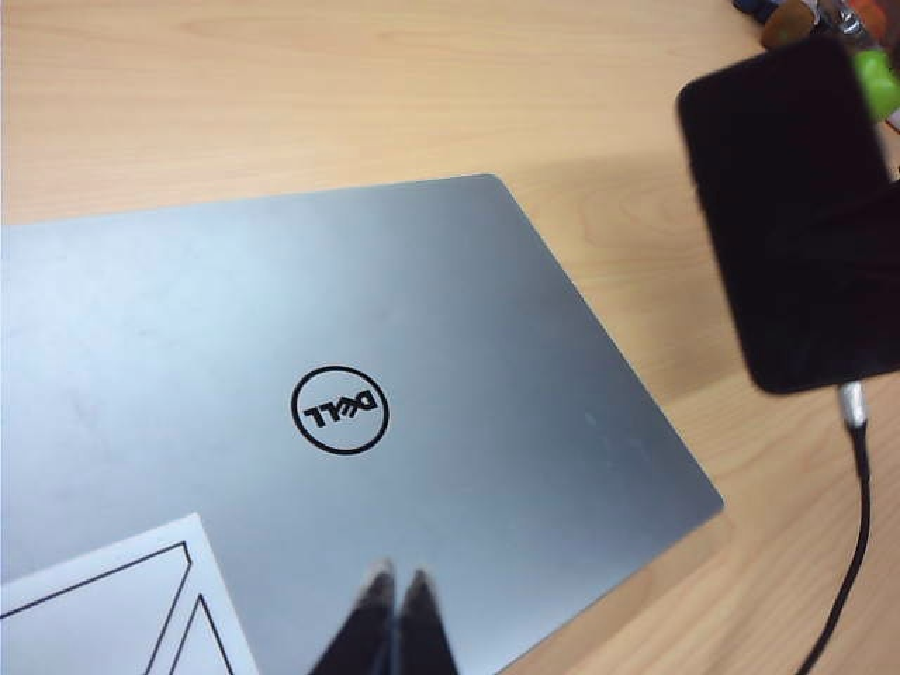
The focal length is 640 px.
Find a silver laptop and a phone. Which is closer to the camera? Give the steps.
Silver laptop: pixel (345, 378), depth ≈ 26.7 cm
Phone: pixel (798, 196), depth ≈ 30.0 cm
Compare the depths: 26.7 < 30.0
Closer: silver laptop
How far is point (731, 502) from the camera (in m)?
0.345
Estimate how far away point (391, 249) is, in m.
0.319
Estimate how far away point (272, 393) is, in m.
0.250
